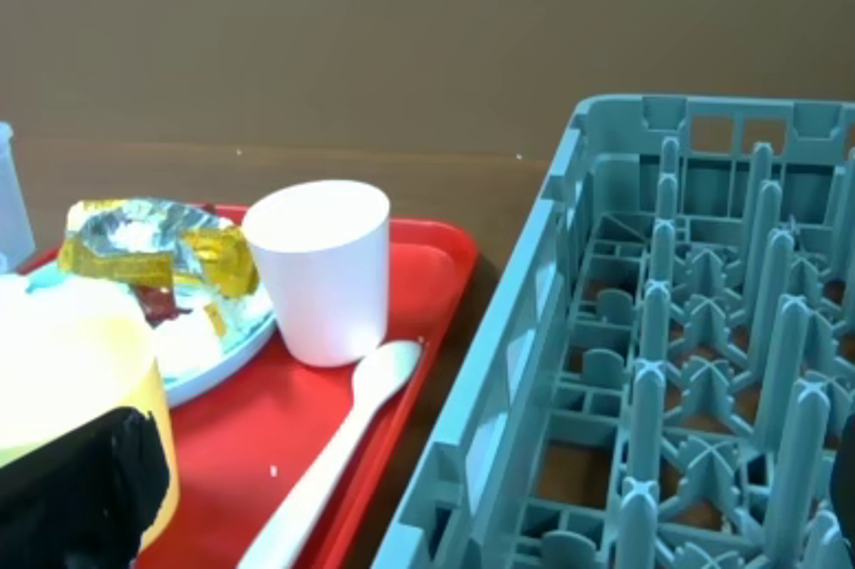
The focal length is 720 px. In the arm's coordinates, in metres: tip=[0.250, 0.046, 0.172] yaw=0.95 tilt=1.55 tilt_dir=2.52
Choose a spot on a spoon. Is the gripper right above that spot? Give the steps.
Spoon: pixel (343, 444)
Where the gripper would land: below the picture
Error right in the picture ≈ -0.076 m
Error up in the picture ≈ 0.173 m
Picture right, in the arm's axes = (cos(yaw), sin(yaw)) = (cos(0.95), sin(0.95)) = (0.582, 0.813)
Picture up, in the arm's axes = (-sin(yaw), cos(yaw)) = (-0.813, 0.582)
Move = error right · picture right + error up · picture up = -0.076 · (0.582, 0.813) + 0.173 · (-0.813, 0.582) = (-0.185, 0.039) m
Target = tip + move = (0.250, 0.046) + (-0.185, 0.039) = (0.065, 0.085) m
Length of the move = √((-0.185)² + 0.039²) = 0.189 m
Lined up (within 0.02 m)? 0.189 ≥ 0.02, so no
